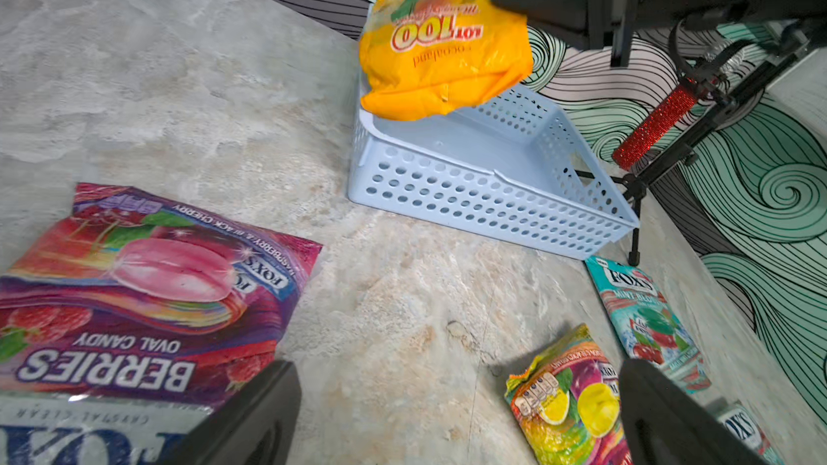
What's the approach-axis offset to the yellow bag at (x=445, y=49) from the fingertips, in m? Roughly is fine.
0.21 m
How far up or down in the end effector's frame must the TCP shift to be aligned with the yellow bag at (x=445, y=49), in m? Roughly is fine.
up 0.06 m
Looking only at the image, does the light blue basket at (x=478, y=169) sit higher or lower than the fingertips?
higher
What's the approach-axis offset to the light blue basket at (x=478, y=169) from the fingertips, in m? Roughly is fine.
0.21 m
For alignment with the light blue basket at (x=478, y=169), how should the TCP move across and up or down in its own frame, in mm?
right 19 mm and down 36 mm
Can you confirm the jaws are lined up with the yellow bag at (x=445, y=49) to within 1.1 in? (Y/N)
N
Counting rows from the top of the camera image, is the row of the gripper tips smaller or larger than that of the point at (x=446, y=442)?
smaller
